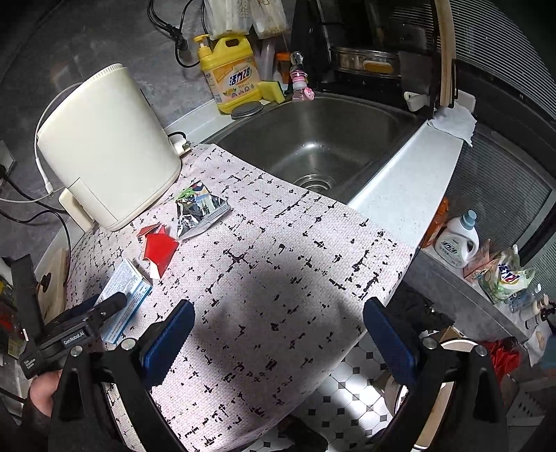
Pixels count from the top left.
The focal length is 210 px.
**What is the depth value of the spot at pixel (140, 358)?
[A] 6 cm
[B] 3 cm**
A

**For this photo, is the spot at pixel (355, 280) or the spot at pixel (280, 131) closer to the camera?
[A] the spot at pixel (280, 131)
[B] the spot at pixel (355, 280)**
B

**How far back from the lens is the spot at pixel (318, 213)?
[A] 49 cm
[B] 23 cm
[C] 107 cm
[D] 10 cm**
B

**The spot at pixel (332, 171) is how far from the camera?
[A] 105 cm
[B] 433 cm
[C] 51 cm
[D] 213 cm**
C

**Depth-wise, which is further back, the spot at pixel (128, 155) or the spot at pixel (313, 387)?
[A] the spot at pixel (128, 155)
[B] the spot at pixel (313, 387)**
A

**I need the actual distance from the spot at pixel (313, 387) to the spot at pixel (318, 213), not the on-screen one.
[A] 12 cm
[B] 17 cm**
B

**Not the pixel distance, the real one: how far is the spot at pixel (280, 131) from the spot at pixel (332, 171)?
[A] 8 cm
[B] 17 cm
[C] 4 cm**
B

